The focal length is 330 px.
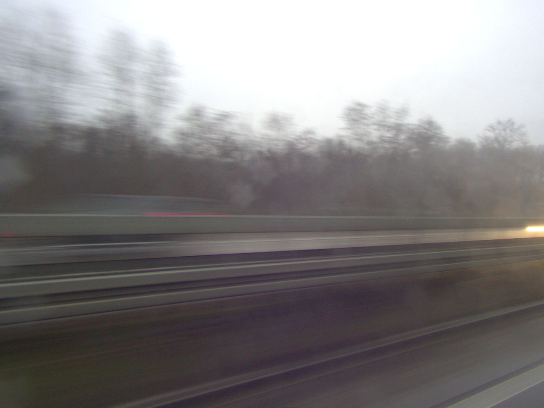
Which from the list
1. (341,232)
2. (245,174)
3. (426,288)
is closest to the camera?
(341,232)

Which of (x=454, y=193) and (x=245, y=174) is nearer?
(x=454, y=193)

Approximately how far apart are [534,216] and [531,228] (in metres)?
0.67

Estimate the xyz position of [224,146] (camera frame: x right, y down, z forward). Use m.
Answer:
(-4.82, -5.58, 34.28)

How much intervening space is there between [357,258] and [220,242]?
5.93 ft

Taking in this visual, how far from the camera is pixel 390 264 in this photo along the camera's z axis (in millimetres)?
4503

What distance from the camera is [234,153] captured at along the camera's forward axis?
124 feet

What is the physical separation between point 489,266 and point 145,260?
23.3 feet

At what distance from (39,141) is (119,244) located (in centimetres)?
2989

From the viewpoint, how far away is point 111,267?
349 cm

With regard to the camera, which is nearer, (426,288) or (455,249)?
(426,288)

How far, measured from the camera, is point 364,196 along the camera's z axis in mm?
4979

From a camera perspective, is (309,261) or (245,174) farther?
(245,174)

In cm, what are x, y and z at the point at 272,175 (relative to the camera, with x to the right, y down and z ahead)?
(4, -340, 4239)

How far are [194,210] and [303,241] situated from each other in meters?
1.68

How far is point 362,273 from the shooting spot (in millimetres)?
4380

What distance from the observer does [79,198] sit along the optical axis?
3111 millimetres

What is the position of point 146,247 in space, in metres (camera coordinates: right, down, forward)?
(-1.28, 0.43, 3.51)

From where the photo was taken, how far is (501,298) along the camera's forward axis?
4774mm

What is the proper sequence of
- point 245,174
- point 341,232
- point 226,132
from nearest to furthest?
point 341,232
point 226,132
point 245,174

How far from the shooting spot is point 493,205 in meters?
6.01

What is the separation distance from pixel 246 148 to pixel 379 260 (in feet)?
119

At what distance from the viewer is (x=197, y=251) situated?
3.88 metres
